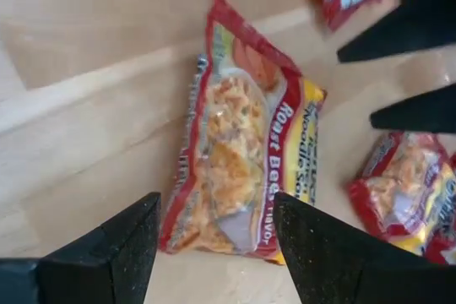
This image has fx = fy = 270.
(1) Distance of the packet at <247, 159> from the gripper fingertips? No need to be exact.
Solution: 5 cm
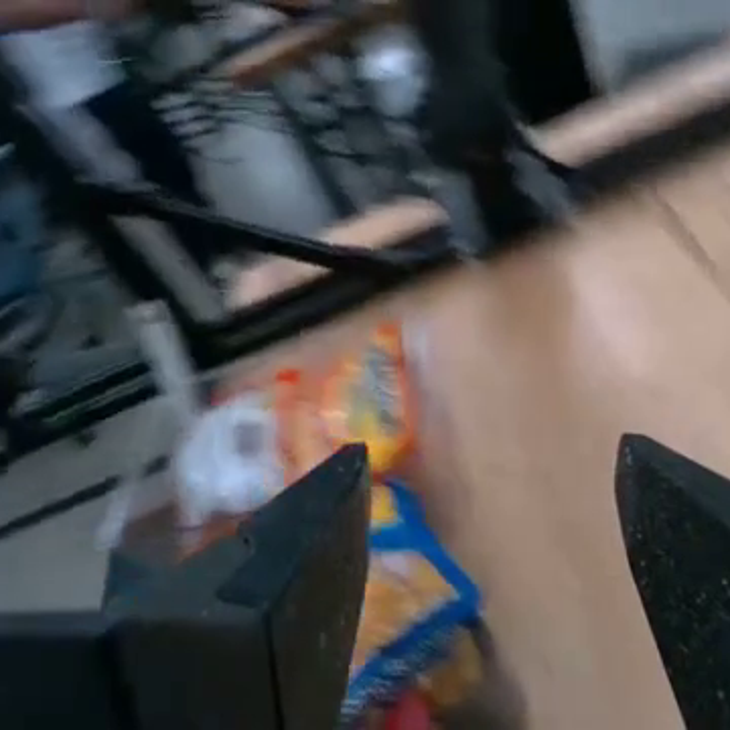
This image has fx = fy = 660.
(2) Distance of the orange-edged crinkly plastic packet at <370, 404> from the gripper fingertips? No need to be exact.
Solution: 33 cm
